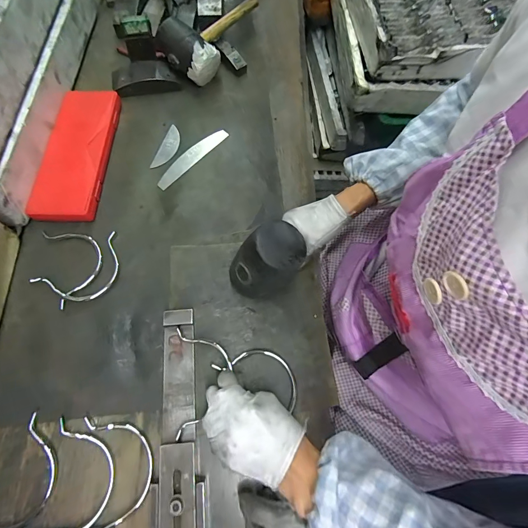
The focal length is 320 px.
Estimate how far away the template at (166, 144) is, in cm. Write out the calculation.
Edge pixels: (174, 124), (151, 168)
Physical size ≈ 8.9 cm
Size in the image = √((174 - 151)² + (168 - 124)²) = 50 px
Distance = focal length × physical size / size in the image = 320 × 8.9 / 50 = 57.0 cm
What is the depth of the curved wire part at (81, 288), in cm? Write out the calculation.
Edge pixels: (28, 280), (117, 280)
Physical size ≈ 12.5 cm
Size in the image = 117 - 28 = 89 px
Distance = focal length × physical size / size in the image = 320 × 12.5 / 89 = 44.9 cm
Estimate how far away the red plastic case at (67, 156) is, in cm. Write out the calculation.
Edge pixels: (90, 91), (58, 221)
Physical size ≈ 22.5 cm
Size in the image = √((90 - 58)² + (221 - 91)²) = 134 px
Distance = focal length × physical size / size in the image = 320 × 22.5 / 134 = 53.7 cm
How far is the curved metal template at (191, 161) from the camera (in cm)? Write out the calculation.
Edge pixels: (157, 186), (223, 130)
Physical size ≈ 15.2 cm
Size in the image = √((223 - 157)² + (186 - 130)²) = 87 px
Distance = focal length × physical size / size in the image = 320 × 15.2 / 87 = 55.9 cm
